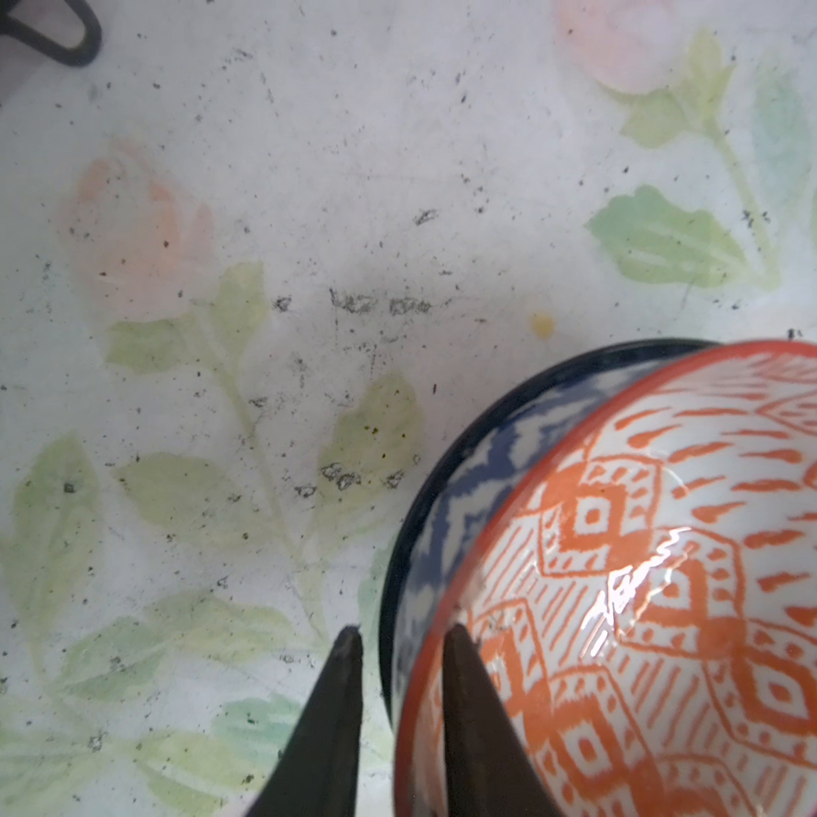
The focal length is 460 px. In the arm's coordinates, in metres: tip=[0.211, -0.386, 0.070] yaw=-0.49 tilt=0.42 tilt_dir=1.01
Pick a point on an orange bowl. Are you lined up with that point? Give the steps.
Orange bowl: at (722, 566)
Going straight down, the gripper lands at: (399, 658)
Error right in the picture: about 0.088 m
Error up in the picture: about 0.005 m
Picture right, in the arm's axes = (cos(yaw), sin(yaw)) = (cos(-0.49), sin(-0.49)) = (0.882, -0.471)
Picture up, in the arm's axes = (-sin(yaw), cos(yaw)) = (0.471, 0.882)
Move = error right * picture right + error up * picture up = 0.088 * (0.882, -0.471) + 0.005 * (0.471, 0.882) = (0.080, -0.037) m
Target = tip + move = (0.211, -0.386) + (0.080, -0.037) = (0.291, -0.423) m
Distance to move = sqrt(0.080^2 + (-0.037)^2) = 0.088 m
Lined up (within 0.02 m)? 0.088 >= 0.02, so no
